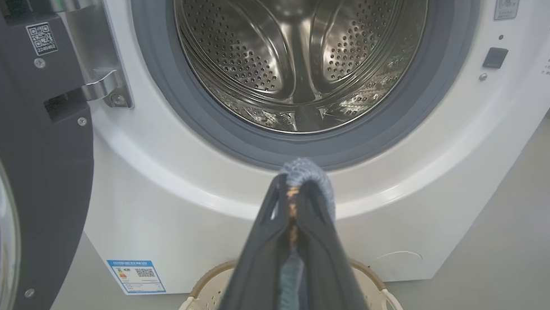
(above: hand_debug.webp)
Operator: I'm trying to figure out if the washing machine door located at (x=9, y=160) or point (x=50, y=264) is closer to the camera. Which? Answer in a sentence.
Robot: The nearer one is the washing machine door located at (x=9, y=160).
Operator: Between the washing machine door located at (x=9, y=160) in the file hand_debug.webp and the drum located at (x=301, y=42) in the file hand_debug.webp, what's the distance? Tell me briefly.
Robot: Straight line: 0.476 m.
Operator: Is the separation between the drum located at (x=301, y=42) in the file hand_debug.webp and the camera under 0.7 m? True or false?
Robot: True
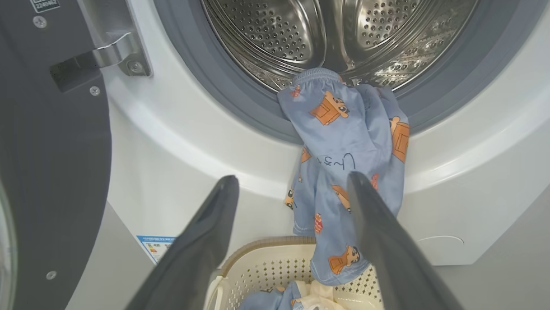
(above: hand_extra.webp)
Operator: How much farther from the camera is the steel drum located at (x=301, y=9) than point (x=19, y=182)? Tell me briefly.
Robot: Estimated 0.308 m.
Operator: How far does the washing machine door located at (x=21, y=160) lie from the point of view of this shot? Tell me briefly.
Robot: Looks like 0.174 m.
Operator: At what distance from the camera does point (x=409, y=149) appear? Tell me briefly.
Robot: 0.313 m.
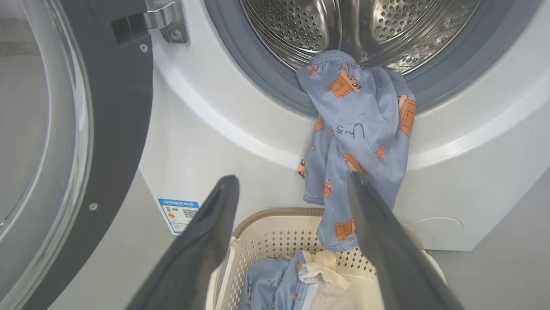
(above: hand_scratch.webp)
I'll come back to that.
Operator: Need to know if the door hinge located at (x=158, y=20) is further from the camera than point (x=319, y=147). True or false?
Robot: False
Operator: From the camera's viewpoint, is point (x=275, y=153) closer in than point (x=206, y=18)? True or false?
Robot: False
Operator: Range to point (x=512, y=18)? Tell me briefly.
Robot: Somewhere near 0.226 m.
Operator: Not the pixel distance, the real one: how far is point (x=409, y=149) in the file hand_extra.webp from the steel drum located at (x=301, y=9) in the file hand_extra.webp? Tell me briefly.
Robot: Somewhere around 0.330 m.
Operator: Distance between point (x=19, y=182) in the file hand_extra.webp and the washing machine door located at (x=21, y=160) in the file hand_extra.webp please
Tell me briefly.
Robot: Straight line: 0.013 m.
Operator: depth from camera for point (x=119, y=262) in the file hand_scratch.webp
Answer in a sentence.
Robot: It's 0.536 m away.
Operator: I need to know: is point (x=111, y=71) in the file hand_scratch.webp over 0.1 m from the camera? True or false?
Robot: True
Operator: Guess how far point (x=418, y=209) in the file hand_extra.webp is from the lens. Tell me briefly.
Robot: Close to 0.364 m.
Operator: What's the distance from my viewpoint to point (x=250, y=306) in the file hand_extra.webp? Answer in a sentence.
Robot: It's roughly 0.408 m from the lens.
